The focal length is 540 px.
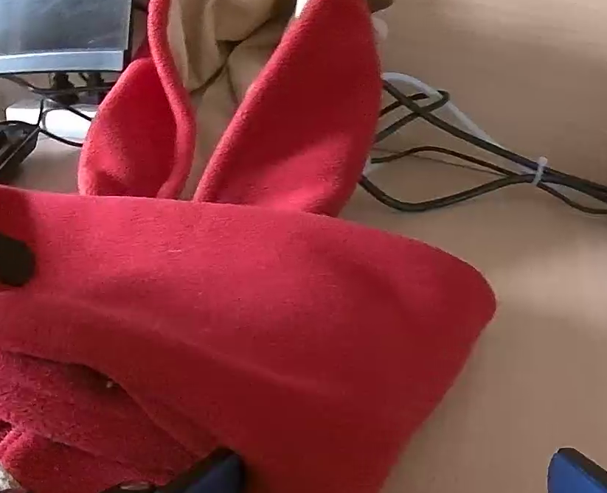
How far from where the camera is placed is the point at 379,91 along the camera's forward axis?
30.1cm

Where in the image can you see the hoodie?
(212, 300)

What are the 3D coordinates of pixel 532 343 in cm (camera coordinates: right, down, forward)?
(10.9, 4.5, 25.1)

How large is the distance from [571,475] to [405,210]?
266 millimetres

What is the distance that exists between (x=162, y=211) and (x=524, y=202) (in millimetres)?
266

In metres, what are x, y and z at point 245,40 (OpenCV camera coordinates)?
(-0.040, -0.132, 0.343)

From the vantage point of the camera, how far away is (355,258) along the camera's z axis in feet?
0.658

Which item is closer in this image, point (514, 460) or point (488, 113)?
point (514, 460)

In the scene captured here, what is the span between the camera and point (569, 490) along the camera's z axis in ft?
0.331

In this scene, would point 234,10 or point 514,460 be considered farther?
point 234,10

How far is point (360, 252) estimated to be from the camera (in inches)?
7.98

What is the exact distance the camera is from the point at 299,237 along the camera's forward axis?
204 mm

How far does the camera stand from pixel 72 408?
0.554 ft

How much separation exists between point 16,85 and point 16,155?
0.183 m

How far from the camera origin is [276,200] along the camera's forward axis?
0.910ft

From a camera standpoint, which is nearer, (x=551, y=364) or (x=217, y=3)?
(x=551, y=364)

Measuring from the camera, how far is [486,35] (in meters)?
0.381
